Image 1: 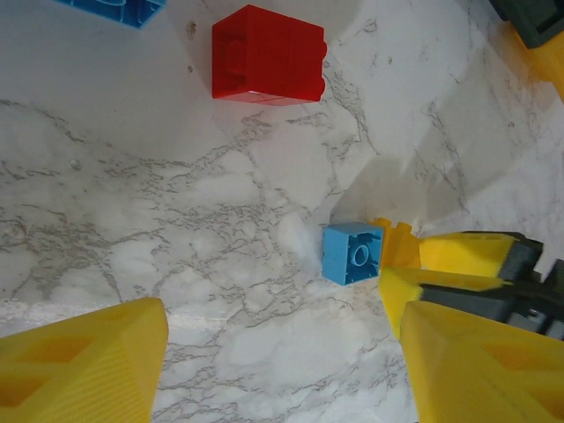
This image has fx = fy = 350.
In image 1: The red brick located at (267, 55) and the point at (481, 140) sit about 261 millimeters from each other.
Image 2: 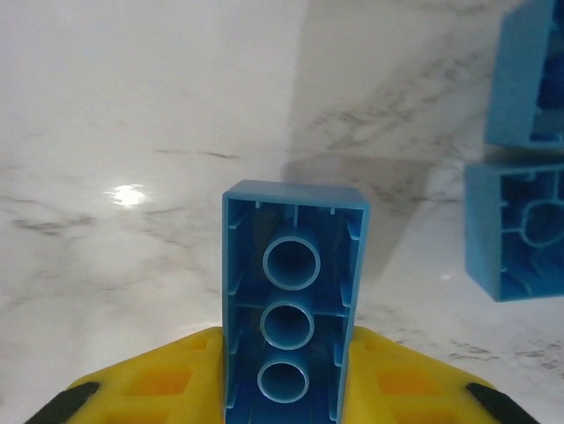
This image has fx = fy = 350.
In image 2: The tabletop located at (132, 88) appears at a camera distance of 104 millimeters.
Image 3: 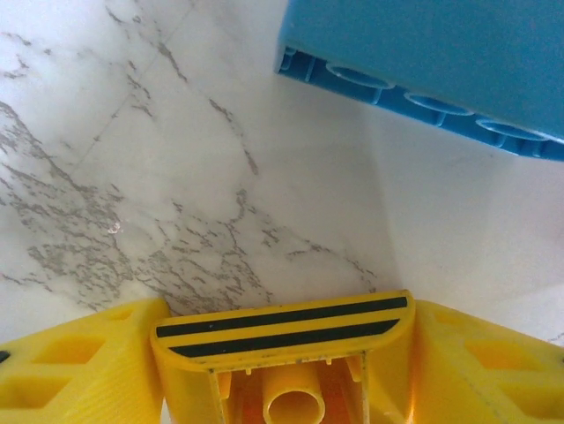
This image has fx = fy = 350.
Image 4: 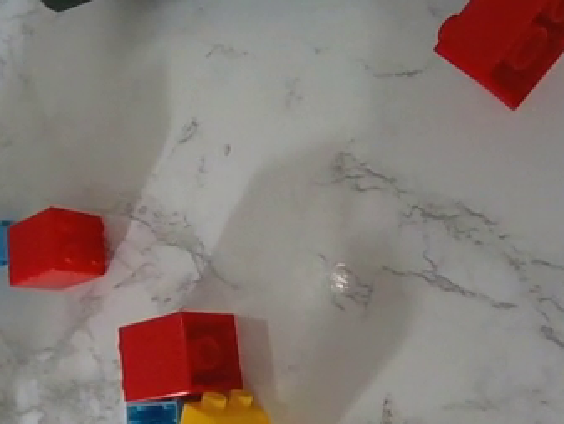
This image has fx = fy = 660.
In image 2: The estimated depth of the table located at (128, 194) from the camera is 112 millimeters.
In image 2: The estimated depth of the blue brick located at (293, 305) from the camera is 81 millimeters.
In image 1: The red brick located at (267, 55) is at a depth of 135 millimeters.
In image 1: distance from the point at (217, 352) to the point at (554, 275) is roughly 180 millimeters
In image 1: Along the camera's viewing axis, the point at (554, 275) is 176 millimeters out.
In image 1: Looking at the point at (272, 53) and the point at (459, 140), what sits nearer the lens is the point at (272, 53).
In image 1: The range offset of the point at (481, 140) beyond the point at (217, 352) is 131 millimeters.
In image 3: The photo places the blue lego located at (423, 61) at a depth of 48 millimeters.
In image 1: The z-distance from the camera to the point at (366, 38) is 208 millimeters.
